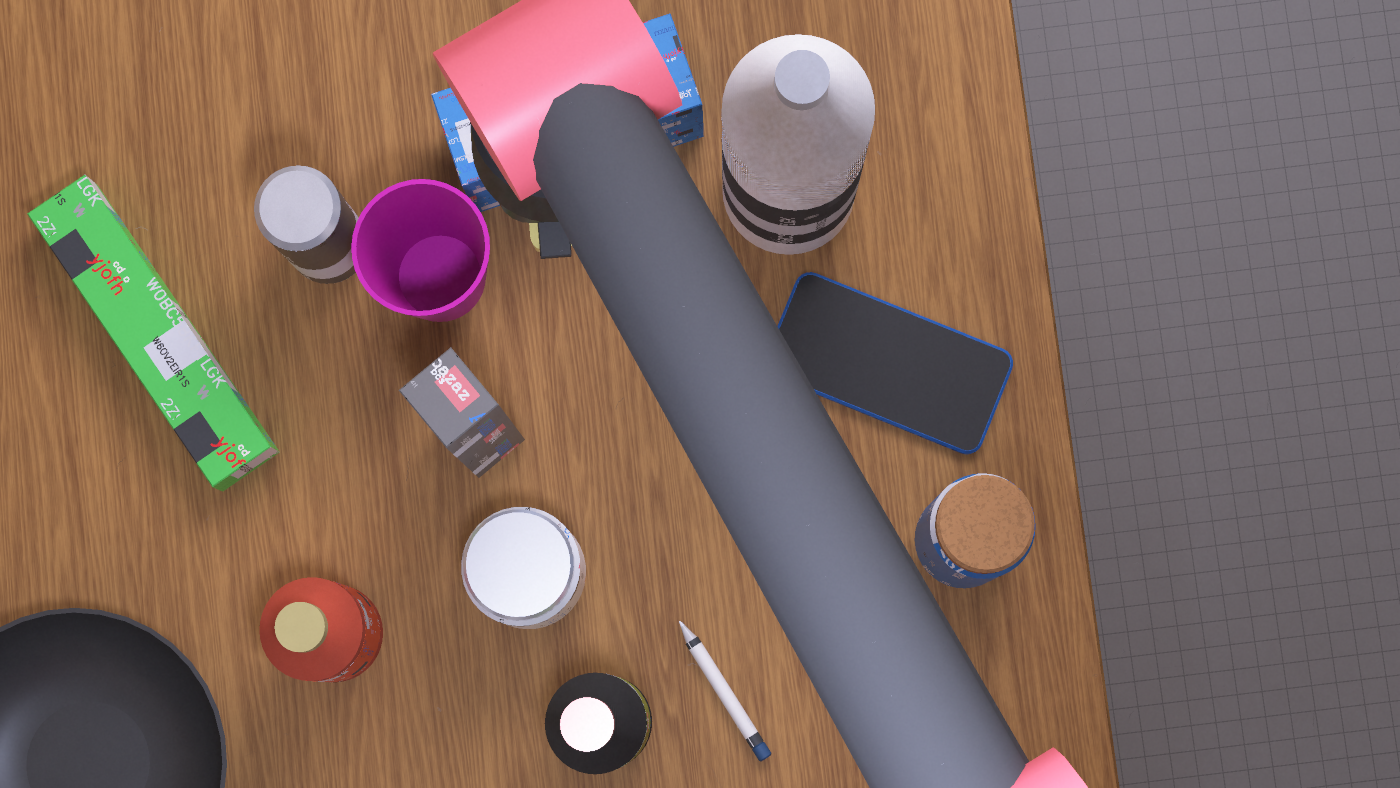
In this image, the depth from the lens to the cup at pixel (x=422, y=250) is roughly 173 cm.
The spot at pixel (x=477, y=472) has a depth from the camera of 168 cm.
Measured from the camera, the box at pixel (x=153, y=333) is 169 cm away.
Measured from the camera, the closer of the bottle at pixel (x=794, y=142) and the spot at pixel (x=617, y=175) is the spot at pixel (x=617, y=175).
